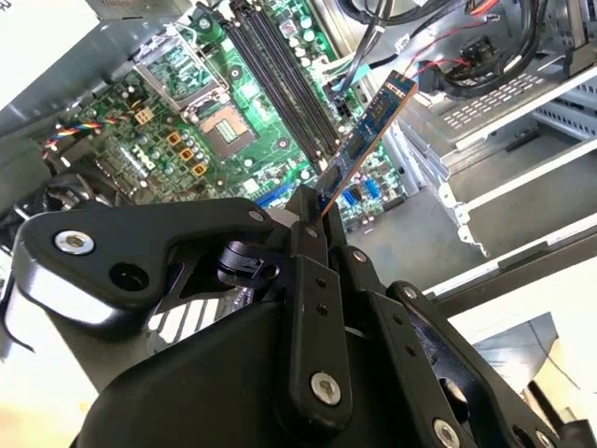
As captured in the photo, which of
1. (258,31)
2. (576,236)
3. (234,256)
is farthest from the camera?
(258,31)

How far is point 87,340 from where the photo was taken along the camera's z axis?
6.5 cm

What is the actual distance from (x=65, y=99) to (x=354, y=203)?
27.9 cm

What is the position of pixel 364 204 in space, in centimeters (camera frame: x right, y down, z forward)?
(7.0, -1.9, 38.9)

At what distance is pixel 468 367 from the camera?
0.09 metres

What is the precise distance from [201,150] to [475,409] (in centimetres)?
32.2

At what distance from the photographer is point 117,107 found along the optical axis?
13.16 inches

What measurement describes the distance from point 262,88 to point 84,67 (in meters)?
0.14

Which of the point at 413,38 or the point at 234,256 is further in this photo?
the point at 413,38

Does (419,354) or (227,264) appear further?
(227,264)

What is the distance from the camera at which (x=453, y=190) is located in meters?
0.36

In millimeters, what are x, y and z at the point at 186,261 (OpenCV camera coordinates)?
(-28, 10, 92)

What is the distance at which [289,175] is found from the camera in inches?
14.61

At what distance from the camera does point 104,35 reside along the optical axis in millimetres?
201

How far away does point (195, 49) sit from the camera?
29.9 centimetres

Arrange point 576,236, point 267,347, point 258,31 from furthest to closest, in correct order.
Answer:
point 258,31 → point 576,236 → point 267,347

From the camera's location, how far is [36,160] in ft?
0.89

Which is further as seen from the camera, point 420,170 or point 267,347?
point 420,170

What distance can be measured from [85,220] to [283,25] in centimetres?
27.5

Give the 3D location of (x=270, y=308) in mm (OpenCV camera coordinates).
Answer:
(-6, 20, 85)

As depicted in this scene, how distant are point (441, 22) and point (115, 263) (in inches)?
13.04

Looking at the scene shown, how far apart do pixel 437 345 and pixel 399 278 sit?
0.21 metres

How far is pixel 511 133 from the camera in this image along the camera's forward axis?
0.36m
